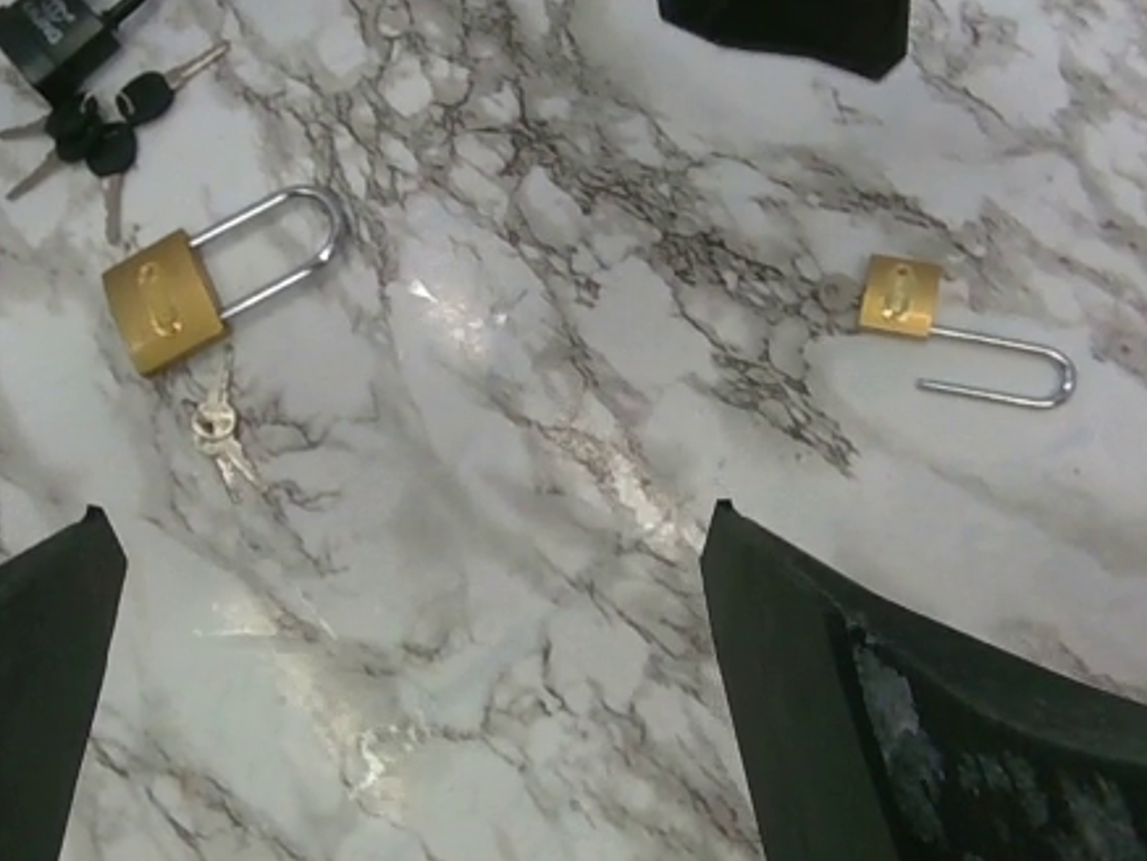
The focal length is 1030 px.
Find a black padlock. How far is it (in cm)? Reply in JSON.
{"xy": [51, 32], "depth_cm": 50.4}
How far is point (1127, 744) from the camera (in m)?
0.067
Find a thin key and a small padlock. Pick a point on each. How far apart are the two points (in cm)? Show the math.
Thin key: pixel (148, 98), depth: about 50.5 cm
Small padlock: pixel (161, 295), depth: about 46.6 cm
Difference in the image plane: about 10.3 cm
Depth difference = 50.5 - 46.6 = 3.9 cm
Straight-line distance = sqrt(difference in the image plane^2 + depth difference^2) = sqrt(10.3^2 + 3.9^2) = 11.0 cm
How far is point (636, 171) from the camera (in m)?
0.443
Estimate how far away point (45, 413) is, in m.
0.485
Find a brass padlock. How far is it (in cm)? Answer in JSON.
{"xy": [901, 290], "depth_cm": 39.5}
